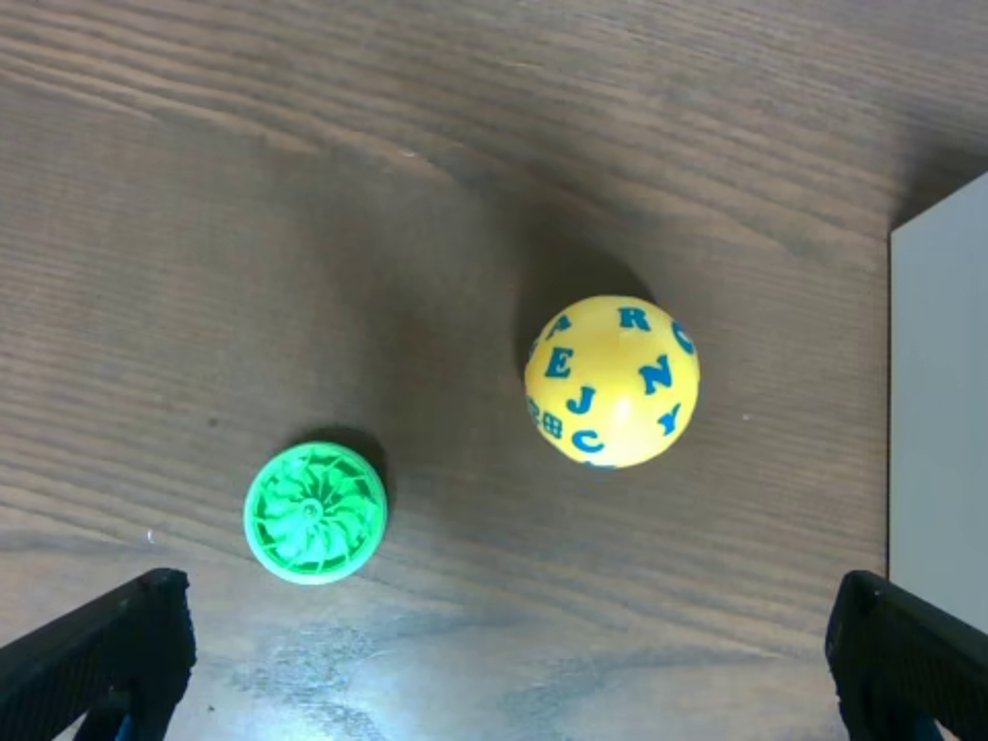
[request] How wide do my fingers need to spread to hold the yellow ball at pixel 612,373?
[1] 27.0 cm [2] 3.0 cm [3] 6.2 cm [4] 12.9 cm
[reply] 3
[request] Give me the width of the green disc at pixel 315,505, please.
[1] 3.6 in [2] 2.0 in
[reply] 2
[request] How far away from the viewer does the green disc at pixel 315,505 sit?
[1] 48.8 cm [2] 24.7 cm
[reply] 2
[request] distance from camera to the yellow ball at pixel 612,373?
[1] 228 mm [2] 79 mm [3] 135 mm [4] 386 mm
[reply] 1
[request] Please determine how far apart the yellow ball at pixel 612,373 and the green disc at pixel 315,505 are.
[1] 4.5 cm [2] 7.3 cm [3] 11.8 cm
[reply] 3
